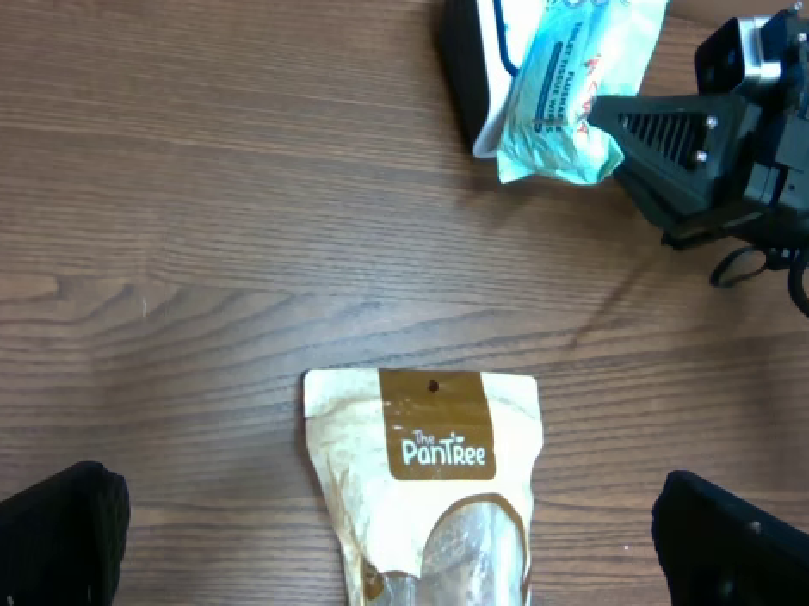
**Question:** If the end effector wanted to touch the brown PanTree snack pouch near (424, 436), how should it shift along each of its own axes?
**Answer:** Right by 0.021 metres, then down by 0.136 metres, then forward by 0.178 metres

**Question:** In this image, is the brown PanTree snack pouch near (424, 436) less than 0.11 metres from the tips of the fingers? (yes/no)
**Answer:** No

